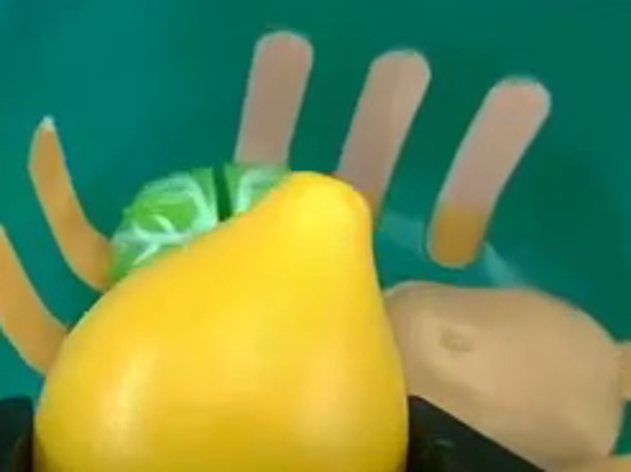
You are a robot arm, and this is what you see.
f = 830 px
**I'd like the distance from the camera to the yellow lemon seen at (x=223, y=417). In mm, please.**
82

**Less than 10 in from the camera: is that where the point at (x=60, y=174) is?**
yep

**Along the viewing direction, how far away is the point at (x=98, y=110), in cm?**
17.5

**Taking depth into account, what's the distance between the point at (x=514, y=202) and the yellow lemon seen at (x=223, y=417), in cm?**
14.9

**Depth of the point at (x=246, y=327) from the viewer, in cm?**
8.6

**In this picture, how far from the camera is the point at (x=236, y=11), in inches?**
7.1

